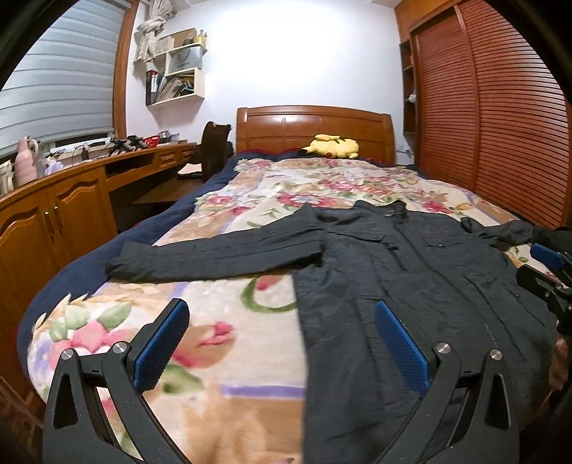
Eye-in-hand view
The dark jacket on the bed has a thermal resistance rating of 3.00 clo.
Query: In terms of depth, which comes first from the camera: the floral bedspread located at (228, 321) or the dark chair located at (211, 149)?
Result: floral bedspread
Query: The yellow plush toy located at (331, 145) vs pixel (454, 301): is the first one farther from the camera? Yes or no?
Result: yes
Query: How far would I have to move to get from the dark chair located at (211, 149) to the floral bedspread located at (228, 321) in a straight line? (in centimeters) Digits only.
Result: 118.9
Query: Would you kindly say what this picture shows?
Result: It shows a bedroom seen from a gripper's camera, with a dark garment spread out on a bed.
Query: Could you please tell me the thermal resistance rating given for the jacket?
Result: 3.00 clo
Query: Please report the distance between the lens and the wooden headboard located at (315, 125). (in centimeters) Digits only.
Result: 168.1
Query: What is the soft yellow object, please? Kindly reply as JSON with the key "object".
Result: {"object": "plush toy"}
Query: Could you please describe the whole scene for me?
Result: A dark jacket with its sleeve stretched out is lying on a bed with a floral cover in a bedroom. Behind the bed is a wooden headboard, with a long wooden desk and cabinet on the left and slatted brown doors on the right. Black gripper fingers with blue pads reach in from the bottom of the view.
